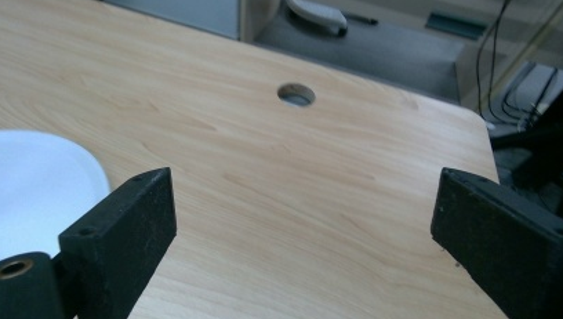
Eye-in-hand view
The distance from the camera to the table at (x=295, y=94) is 39.0 cm.
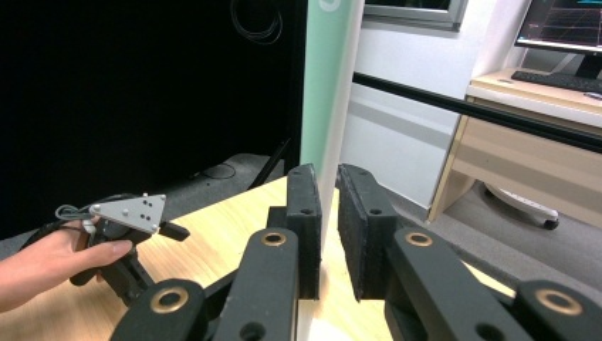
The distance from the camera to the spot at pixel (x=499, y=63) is 143.3 cm.
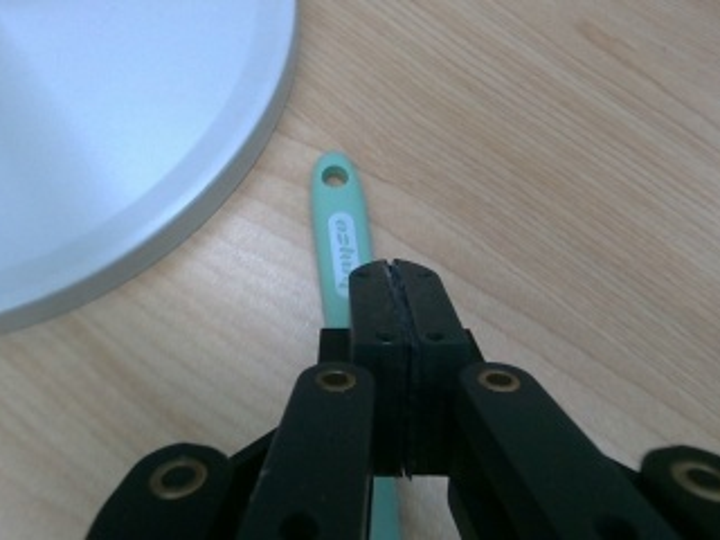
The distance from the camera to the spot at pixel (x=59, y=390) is 12.1 cm.
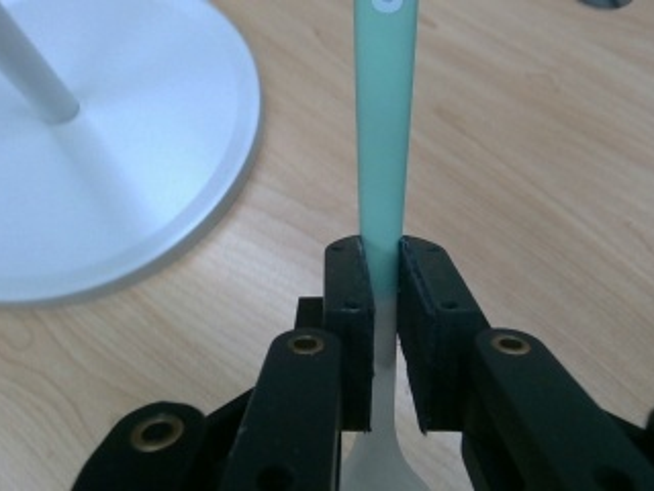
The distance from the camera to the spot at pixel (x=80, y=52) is 25.3 cm.
